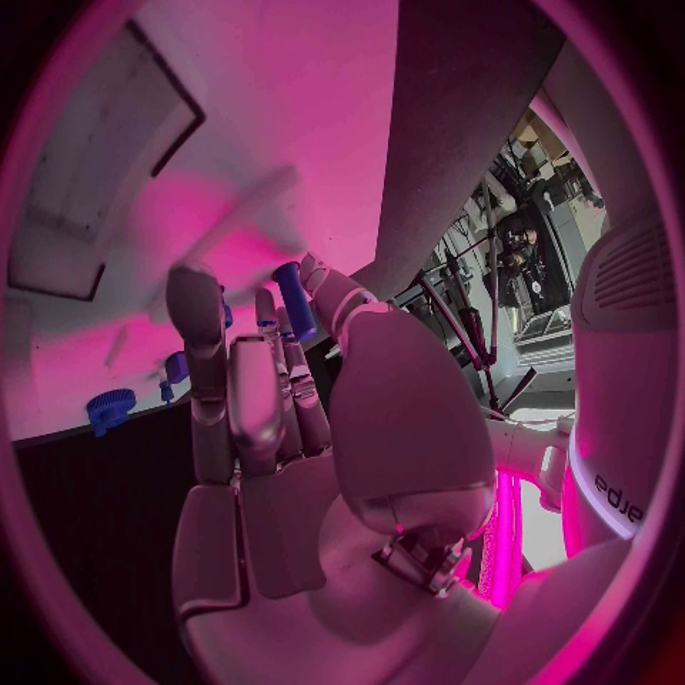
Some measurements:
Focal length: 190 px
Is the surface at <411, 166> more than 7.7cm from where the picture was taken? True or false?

True

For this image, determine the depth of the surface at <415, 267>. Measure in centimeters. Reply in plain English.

The surface at <415, 267> is at a depth of 40.0cm.

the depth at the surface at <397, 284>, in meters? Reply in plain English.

The surface at <397, 284> sits 0.457m from the camera.

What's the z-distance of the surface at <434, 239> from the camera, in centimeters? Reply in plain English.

The surface at <434, 239> appears at a camera distance of 27.5cm.

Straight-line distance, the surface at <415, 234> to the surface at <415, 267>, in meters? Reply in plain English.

The surface at <415, 234> and the surface at <415, 267> are 0.190m apart.

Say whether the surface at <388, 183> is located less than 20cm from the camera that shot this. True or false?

True

